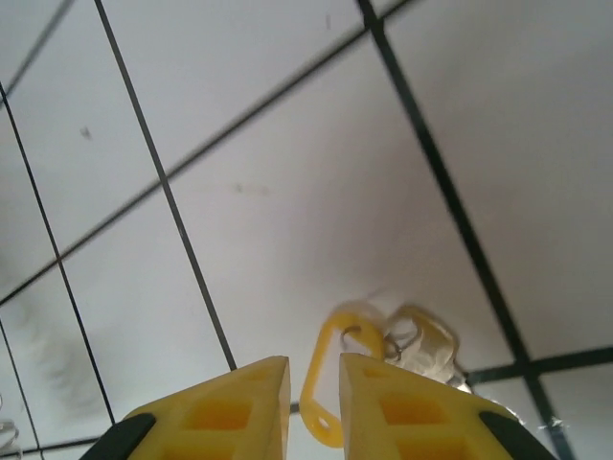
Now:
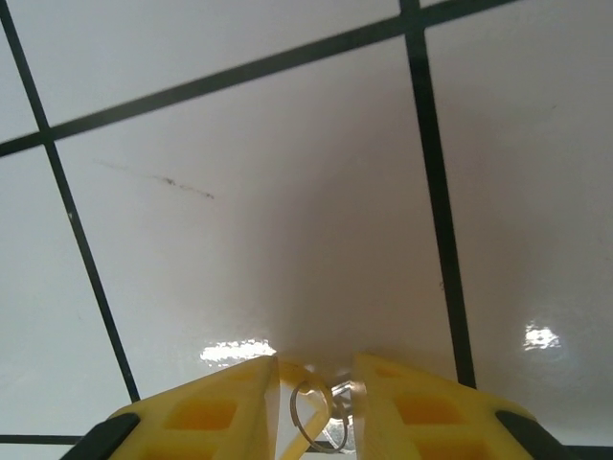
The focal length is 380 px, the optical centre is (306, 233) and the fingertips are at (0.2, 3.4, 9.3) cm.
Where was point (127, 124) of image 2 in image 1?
[209, 154]
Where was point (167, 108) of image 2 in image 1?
[232, 135]
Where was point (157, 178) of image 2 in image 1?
[231, 189]
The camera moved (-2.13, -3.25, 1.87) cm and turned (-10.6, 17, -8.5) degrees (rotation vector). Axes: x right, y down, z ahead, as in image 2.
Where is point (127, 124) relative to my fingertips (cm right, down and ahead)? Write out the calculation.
In image 1: (209, 154)
Lens distortion: small
Without the rotation = (209, 154) rotated by (10.6, -17, 8.5) degrees = (85, 34)
Disparity in y = 34 - 124 = -90 px
Pixels from centre = 34 - 233 = -199 px
Depth = (focal length * move down - pixels from centre * move ahead) / disparity = (380 * (-3.25) - (-199) * 1.87) / (-90) = (-1235 - (-372.13)) / (-90) = -862.87 / (-90) = 9.6 cm
Right of the camera = (x - centre x) * depth / focal length = (127 - 306) * 9.6 / 380 = -4.5 cm
Down from the camera = (y - centre y) * depth / focal length = (124 - 233) * 9.6 / 380 = -2.8 cm
Offset = (right, down, depth) - fingertips = (-4.5, -2.8, 9.6) - (0.2, 3.4, 9.3) = (-4.7, -6.2, 0.3) cm
Between the fingers? no
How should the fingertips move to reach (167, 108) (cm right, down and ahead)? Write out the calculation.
In image 1: (232, 135)
Lens distortion: small
Without the rotation = (232, 135) rotated by (10.6, -17, 8.5) degrees = (118, 18)
Disparity in y = 18 - 108 = -90 px
Pixels from centre = 18 - 233 = -215 px
Depth = (focal length * move down - pixels from centre * move ahead) / disparity = (380 * (-3.25) - (-215) * 1.87) / (-90) = (-1235 - (-402.05)) / (-90) = -832.95 / (-90) = 9.3 cm
Right of the camera = (x - centre x) * depth / focal length = (167 - 306) * 9.3 / 380 = -3.4 cm
Down from the camera = (y - centre y) * depth / focal length = (108 - 233) * 9.3 / 380 = -3.1 cm
Offset = (right, down, depth) - fingertips = (-3.4, -3.1, 9.3) - (0.2, 3.4, 9.3) = (-3.6, -6.5, 0.0) cm
Between the fingers? no
